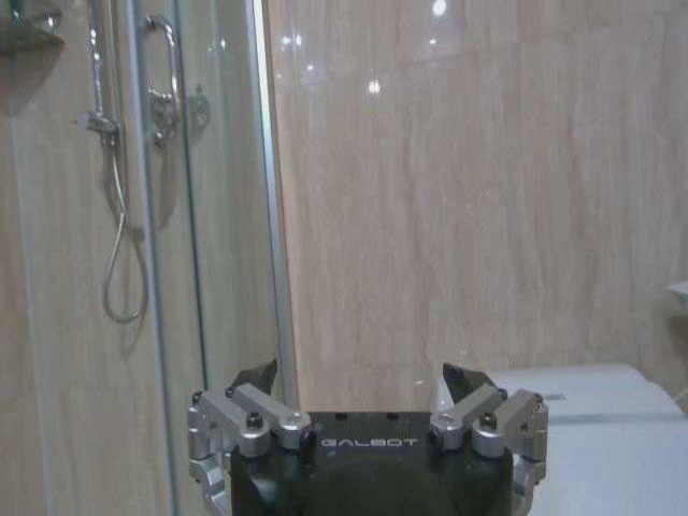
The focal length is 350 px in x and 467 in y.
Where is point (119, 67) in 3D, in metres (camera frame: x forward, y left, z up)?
(0.999, 0.658, 0.424)

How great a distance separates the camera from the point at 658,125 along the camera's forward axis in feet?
2.705

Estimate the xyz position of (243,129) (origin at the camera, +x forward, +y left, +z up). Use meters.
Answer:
(0.905, 0.272, 0.260)

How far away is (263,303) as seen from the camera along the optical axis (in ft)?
3.081

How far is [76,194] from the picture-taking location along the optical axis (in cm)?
104.8

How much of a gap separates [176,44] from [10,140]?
35.10 inches

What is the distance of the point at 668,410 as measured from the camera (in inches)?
22.63

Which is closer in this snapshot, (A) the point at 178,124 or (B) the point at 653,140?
(A) the point at 178,124

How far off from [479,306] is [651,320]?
39.6 cm

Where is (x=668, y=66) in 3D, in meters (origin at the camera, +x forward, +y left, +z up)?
(0.823, -0.757, 0.350)

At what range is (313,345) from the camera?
0.965 metres

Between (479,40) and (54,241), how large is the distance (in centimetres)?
130.5

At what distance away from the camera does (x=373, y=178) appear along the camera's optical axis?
924mm

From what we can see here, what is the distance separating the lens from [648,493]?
479 mm

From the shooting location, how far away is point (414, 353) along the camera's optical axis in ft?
3.031

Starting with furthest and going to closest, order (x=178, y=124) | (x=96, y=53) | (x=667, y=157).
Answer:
(x=96, y=53) > (x=667, y=157) > (x=178, y=124)

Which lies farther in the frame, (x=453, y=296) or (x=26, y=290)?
(x=26, y=290)

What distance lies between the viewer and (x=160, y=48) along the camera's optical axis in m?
0.579

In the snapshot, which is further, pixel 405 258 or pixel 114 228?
pixel 114 228

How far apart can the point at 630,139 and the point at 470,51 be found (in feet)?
1.357

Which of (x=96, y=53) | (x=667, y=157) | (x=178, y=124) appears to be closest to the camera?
(x=178, y=124)

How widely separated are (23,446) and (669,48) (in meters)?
1.930

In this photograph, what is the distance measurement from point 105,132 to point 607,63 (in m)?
1.317
